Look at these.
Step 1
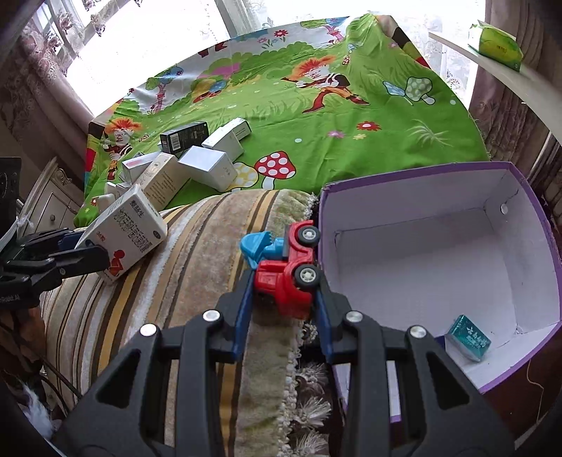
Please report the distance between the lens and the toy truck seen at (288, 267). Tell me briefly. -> Maybe 10.9cm.
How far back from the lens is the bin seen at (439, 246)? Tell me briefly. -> It's roughly 25.9cm from the lens.
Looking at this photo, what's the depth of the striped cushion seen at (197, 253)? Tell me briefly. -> 13.8cm, roughly.
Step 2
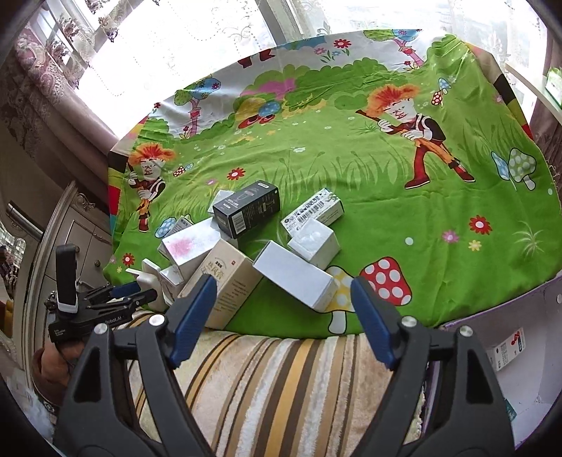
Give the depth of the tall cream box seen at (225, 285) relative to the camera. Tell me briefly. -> 21.6cm or so.
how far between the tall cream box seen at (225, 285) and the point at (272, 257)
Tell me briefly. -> Around 5.9cm, point to point.
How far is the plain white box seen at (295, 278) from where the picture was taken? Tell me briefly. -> The plain white box seen at (295, 278) sits about 20.4cm away.
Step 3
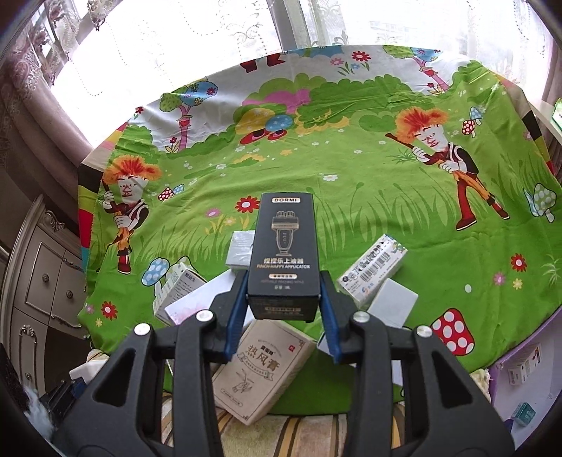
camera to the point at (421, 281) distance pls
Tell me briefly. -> That's 19.0cm.
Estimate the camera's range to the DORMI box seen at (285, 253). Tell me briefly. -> Its depth is about 11.9cm.
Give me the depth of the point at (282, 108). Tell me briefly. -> Its depth is about 41.5cm.
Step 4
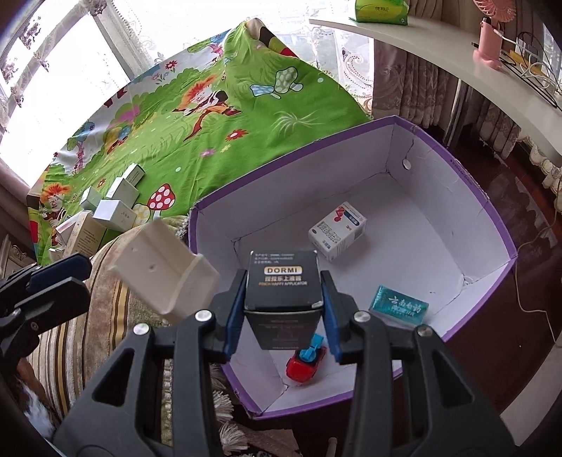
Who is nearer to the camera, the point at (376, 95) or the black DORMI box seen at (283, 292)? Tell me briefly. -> The black DORMI box seen at (283, 292), I think.
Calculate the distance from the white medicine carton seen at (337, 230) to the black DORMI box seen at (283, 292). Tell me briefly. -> About 17.8cm, straight-line.
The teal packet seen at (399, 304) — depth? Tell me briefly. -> Somewhere near 21.2cm.
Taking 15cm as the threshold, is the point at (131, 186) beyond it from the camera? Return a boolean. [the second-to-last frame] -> true
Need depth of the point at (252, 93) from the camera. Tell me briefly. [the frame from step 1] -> 45.3cm or so.
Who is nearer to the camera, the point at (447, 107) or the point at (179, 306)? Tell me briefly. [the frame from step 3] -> Going with the point at (179, 306).
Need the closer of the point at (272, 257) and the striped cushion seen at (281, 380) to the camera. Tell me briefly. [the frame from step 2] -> The striped cushion seen at (281, 380), I think.
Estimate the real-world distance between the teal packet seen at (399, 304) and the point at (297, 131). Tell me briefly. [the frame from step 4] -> Around 25.1cm, point to point.
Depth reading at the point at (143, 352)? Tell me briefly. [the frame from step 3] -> The camera is 5.1cm from the point at (143, 352).
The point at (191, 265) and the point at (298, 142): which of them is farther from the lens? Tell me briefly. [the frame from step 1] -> It would be the point at (298, 142).
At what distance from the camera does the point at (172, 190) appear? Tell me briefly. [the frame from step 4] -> About 28.4cm from the camera.
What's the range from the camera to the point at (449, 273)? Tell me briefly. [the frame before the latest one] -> Somewhere near 18.4cm.
